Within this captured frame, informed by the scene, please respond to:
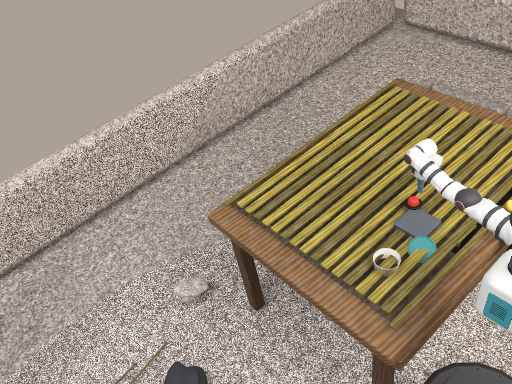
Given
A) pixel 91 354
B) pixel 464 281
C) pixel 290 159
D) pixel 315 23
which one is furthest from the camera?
pixel 315 23

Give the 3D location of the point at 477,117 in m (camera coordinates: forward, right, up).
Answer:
(2.399, 1.108, 0.373)

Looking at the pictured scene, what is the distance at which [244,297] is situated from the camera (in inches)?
110.90

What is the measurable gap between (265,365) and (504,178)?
57.92 inches

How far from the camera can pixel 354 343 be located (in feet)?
8.219

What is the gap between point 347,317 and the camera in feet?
5.748

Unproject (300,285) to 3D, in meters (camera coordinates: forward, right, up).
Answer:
(1.884, 0.175, -0.368)

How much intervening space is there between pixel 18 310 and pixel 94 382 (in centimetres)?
80.9

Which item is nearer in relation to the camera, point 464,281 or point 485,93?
point 464,281

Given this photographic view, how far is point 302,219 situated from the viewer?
2.088 metres

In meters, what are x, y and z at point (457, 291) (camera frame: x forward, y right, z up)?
(1.789, 0.752, -0.371)

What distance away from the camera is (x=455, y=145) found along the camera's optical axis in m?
2.276

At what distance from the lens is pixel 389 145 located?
7.829 feet

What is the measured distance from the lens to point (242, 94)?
154.92 inches

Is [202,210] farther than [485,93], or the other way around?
[485,93]

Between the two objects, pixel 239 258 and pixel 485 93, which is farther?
pixel 485 93

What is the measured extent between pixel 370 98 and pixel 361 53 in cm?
216.7

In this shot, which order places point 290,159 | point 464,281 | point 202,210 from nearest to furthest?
point 464,281 → point 290,159 → point 202,210

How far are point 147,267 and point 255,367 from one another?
40.02 inches

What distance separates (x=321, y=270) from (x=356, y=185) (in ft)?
1.660

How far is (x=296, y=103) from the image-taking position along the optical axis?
4178 mm

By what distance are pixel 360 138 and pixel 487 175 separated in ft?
2.007

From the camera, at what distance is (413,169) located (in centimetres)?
189.0
